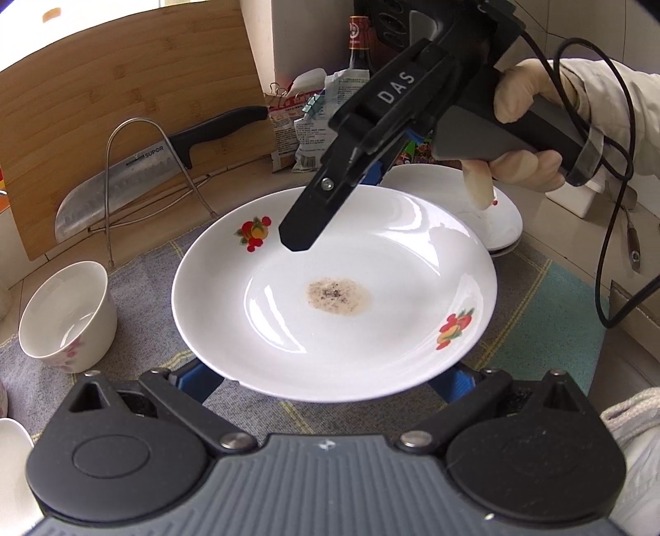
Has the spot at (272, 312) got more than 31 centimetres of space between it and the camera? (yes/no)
no
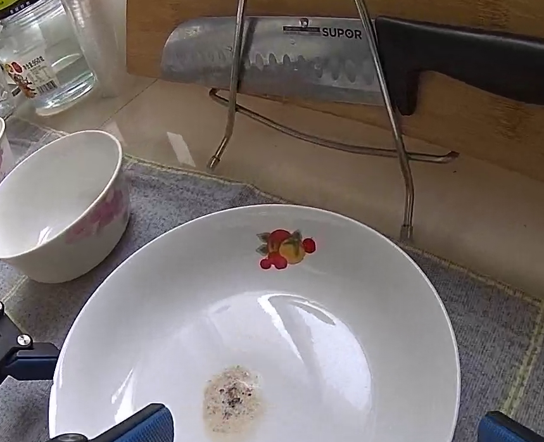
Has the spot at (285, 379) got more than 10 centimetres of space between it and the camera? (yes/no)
yes
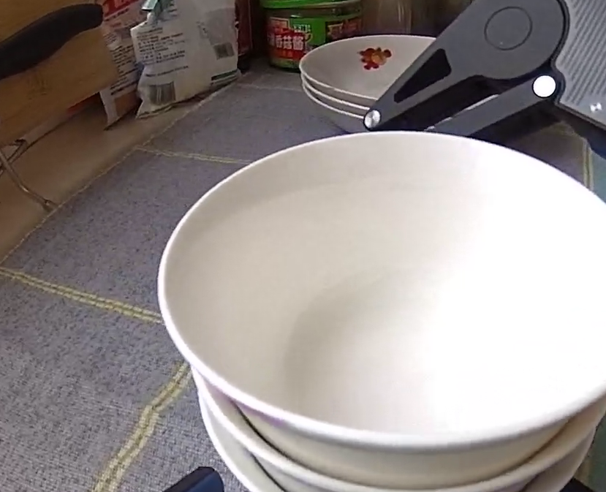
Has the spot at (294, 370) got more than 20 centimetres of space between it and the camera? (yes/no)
no
